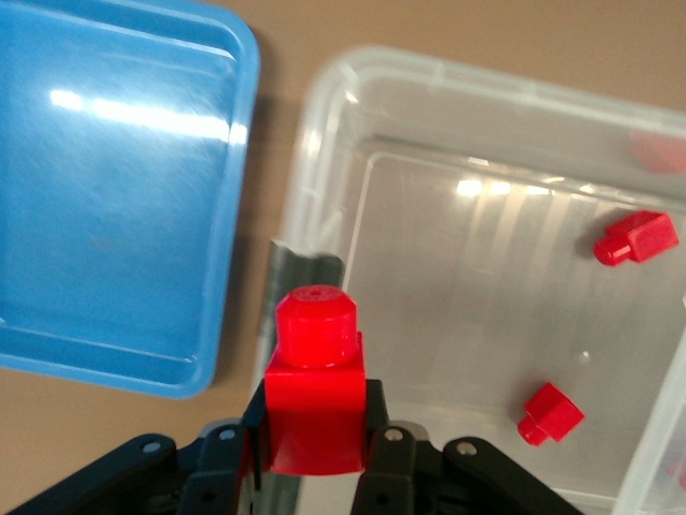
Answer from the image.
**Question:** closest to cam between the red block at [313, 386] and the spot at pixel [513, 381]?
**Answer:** red block at [313, 386]

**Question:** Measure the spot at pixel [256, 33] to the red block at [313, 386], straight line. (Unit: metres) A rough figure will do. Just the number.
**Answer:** 0.31

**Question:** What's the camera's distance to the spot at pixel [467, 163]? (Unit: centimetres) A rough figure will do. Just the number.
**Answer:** 36

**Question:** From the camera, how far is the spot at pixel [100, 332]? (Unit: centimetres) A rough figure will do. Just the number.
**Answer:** 39

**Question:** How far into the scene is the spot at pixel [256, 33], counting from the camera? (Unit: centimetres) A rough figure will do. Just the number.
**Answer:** 33

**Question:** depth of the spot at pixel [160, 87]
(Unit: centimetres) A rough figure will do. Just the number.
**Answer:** 34

